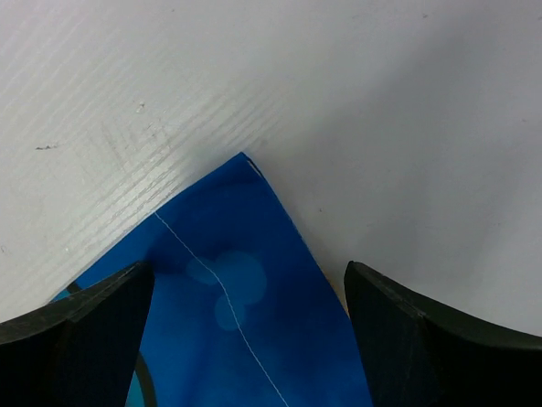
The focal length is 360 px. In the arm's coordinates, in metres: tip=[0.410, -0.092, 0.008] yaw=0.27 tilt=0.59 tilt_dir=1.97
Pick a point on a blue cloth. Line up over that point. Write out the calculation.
Blue cloth: at (281, 375)
Where the gripper would land: (246, 268)
Error right in the image ≈ 0.015 m
Error up in the image ≈ -0.050 m
Image right, in the arm's axes = (cos(yaw), sin(yaw)) = (cos(0.27), sin(0.27)) = (0.964, 0.267)
Image up, in the arm's axes = (-sin(yaw), cos(yaw)) = (-0.267, 0.964)
Move = error right × image right + error up × image up = 0.015 × (0.964, 0.267) + (-0.050) × (-0.267, 0.964) = (0.028, -0.044) m
New position = tip + move = (0.410, -0.092) + (0.028, -0.044) = (0.438, -0.136) m
Distance to move = √(0.028² + (-0.044)²) = 0.052 m
Lined up already (within 0.02 m)? 0.052 ≥ 0.02, so no
